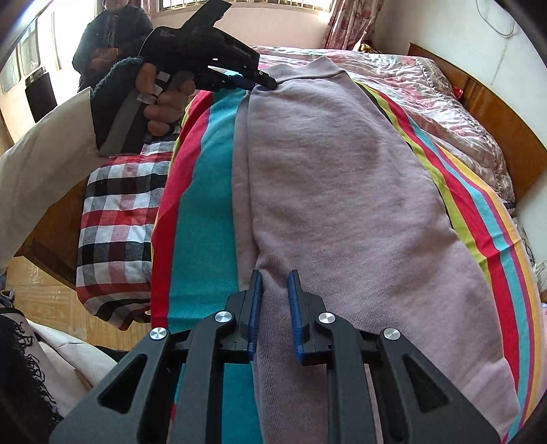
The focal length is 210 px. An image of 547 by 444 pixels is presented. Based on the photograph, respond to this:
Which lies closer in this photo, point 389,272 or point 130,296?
point 389,272

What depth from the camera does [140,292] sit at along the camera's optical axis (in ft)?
1.068

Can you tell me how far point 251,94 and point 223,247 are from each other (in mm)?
200

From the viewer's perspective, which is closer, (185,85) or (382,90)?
(185,85)

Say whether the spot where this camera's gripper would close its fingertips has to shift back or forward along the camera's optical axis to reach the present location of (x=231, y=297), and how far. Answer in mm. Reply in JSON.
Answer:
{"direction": "back", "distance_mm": 31}

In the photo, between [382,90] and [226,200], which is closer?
[226,200]

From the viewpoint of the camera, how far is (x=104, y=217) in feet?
1.071

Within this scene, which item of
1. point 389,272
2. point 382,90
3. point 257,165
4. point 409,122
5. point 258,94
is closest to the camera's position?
point 389,272

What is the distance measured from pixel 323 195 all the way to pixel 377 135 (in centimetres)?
10.8

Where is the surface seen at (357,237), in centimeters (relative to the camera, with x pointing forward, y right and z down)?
(14.2, 5.7, 0.8)

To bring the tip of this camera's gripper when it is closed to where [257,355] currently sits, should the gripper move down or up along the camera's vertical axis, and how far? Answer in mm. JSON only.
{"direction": "down", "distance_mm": 35}

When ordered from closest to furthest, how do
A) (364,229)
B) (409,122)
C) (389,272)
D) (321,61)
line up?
1. (389,272)
2. (364,229)
3. (321,61)
4. (409,122)

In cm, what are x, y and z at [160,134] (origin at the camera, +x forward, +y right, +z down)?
(17.0, -11.2, -8.9)

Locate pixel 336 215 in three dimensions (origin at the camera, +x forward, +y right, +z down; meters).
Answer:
(0.151, 0.044, -0.008)

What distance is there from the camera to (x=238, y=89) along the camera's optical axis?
265 millimetres

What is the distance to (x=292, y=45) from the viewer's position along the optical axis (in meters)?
1.358

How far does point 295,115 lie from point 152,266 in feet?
0.643

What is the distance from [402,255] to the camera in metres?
0.130

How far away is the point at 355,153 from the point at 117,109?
0.217 m

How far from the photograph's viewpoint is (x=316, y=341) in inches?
2.86

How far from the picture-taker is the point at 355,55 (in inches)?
40.52

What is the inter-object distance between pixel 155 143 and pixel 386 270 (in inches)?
21.93

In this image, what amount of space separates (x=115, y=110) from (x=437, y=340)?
1.002ft

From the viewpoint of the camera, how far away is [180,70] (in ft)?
0.484

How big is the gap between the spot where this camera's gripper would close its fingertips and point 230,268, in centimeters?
3.3

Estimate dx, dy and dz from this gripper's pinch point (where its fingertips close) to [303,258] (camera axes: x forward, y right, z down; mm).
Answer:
(3, 16, -16)

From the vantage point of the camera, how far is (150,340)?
6.1cm
